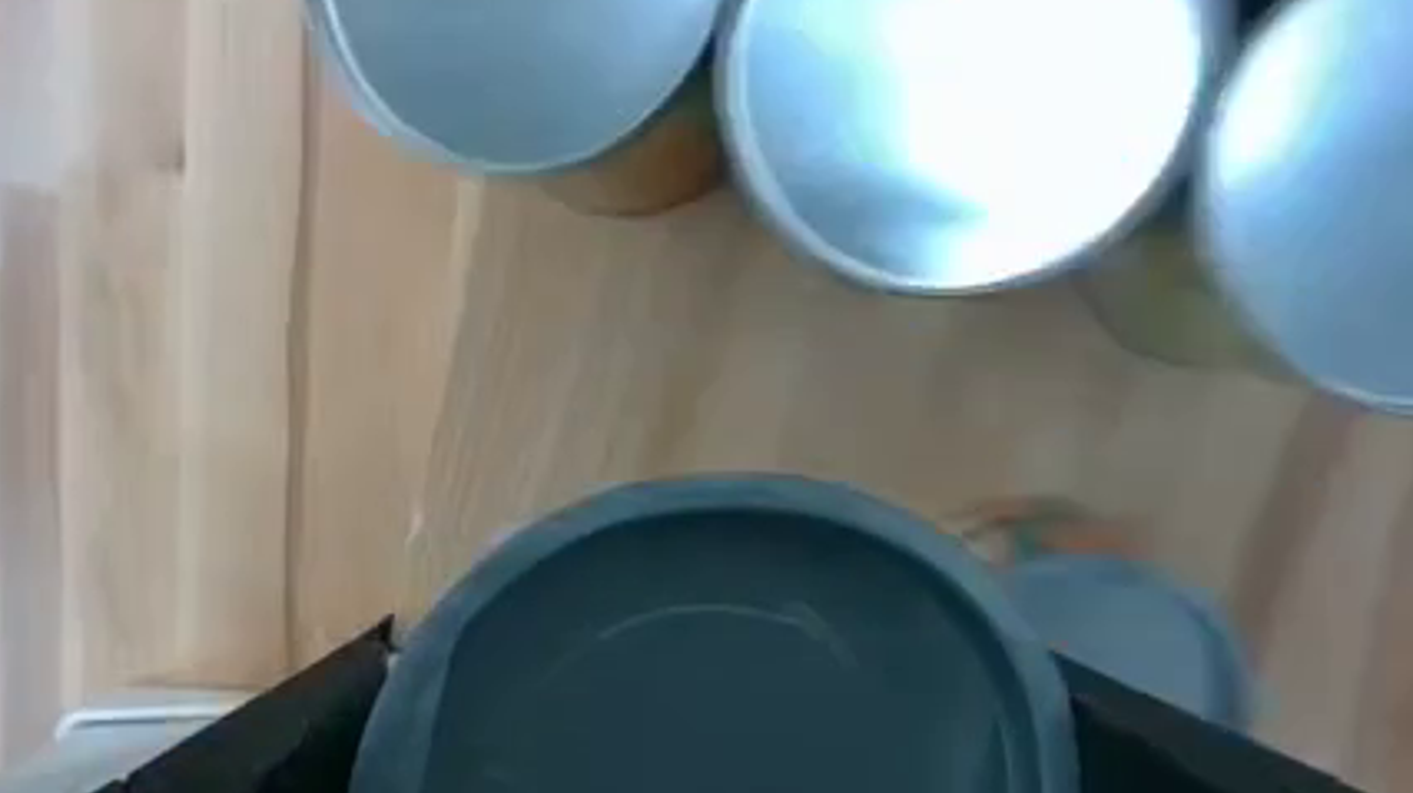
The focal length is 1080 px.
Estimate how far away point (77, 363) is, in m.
0.363
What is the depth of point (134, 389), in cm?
36.1
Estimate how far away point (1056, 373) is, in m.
0.296
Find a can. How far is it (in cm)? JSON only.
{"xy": [512, 14], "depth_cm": 16.4}
